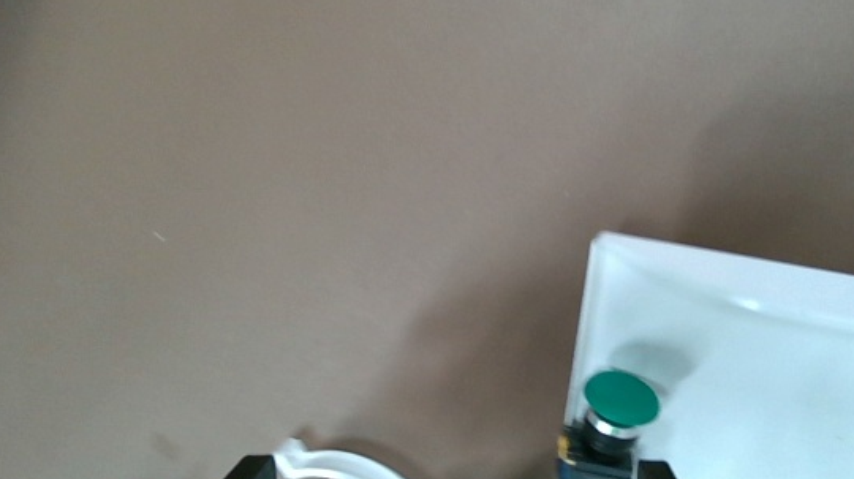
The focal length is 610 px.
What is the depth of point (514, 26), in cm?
34.7
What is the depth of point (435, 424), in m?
0.465
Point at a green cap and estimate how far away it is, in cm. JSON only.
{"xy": [619, 396], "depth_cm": 30.0}
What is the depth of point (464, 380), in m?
0.443
